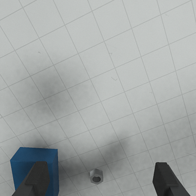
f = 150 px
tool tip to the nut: 0.104 metres
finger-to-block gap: 0.096 metres
